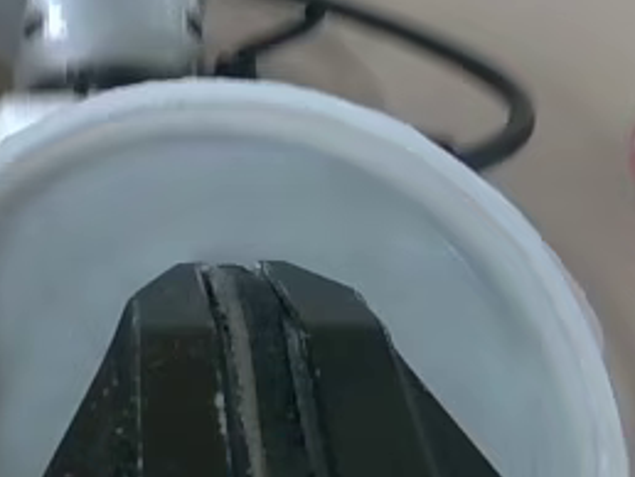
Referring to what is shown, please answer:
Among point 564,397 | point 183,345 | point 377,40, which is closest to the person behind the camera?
point 183,345

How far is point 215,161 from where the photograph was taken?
9.7 cm

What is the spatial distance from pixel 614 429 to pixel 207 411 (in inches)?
1.69

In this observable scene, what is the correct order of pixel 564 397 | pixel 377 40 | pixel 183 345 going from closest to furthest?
pixel 183 345, pixel 564 397, pixel 377 40

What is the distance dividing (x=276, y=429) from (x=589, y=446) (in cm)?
3.7

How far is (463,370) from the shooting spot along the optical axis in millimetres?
98

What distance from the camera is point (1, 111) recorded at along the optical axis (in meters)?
0.20

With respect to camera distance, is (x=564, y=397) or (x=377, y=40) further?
(x=377, y=40)

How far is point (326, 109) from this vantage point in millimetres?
93

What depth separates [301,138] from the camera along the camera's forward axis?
0.312 ft

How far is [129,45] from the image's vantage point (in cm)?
20.5

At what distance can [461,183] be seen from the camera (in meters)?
0.09

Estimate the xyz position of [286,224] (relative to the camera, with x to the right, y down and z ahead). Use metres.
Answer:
(-0.003, -0.001, 0.101)

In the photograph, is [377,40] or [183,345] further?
[377,40]

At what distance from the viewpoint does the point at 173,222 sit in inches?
3.93

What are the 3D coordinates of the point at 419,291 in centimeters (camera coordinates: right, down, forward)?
(1.0, 0.5, 9.9)

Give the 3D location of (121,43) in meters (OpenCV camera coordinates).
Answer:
(-0.043, -0.042, 0.205)

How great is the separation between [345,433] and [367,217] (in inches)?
1.42

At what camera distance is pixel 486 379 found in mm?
98

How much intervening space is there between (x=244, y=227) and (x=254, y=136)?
0.01 metres
